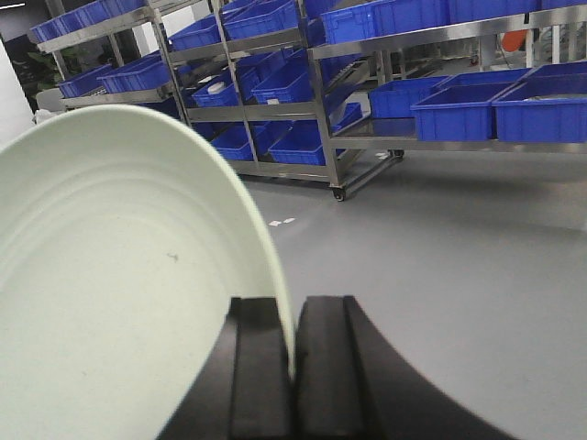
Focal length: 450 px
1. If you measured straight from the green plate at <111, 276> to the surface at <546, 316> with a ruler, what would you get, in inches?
64.6
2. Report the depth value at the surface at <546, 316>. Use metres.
1.498
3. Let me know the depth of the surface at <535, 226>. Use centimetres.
194.1
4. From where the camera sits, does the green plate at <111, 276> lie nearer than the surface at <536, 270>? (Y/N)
Y.
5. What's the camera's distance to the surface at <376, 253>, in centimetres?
206.7
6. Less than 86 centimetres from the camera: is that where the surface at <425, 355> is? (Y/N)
N.
